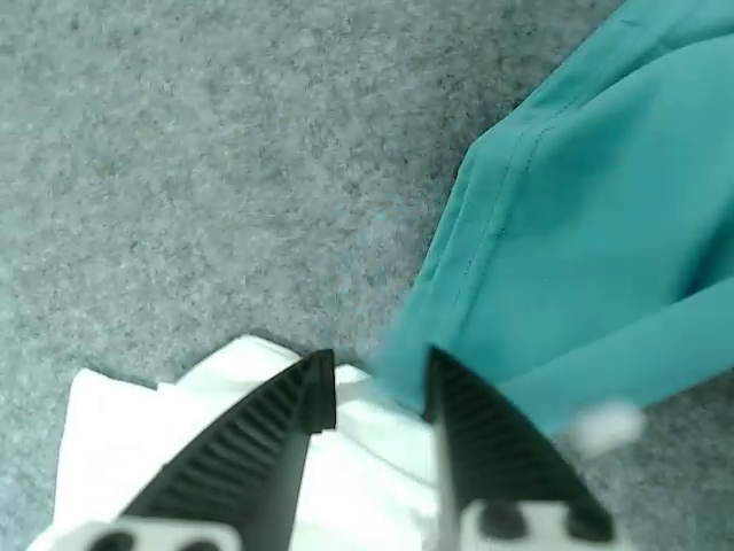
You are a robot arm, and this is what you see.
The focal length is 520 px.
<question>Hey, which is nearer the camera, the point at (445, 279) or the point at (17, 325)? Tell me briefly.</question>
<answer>The point at (445, 279), it seems.</answer>
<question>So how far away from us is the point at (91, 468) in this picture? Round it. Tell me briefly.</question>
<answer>About 24 cm.</answer>
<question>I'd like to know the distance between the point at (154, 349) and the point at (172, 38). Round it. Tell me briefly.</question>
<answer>~14 cm</answer>
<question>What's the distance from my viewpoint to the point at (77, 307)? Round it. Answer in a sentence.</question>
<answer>Its depth is about 24 cm.</answer>
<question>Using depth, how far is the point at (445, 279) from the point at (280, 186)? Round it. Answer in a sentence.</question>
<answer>It's about 8 cm.</answer>
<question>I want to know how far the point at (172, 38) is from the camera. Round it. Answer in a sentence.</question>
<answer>Its depth is about 22 cm.</answer>
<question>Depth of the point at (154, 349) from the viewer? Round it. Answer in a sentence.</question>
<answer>Its depth is about 23 cm.</answer>
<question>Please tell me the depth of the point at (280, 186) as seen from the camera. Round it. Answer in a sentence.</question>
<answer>It's roughly 22 cm from the lens.</answer>
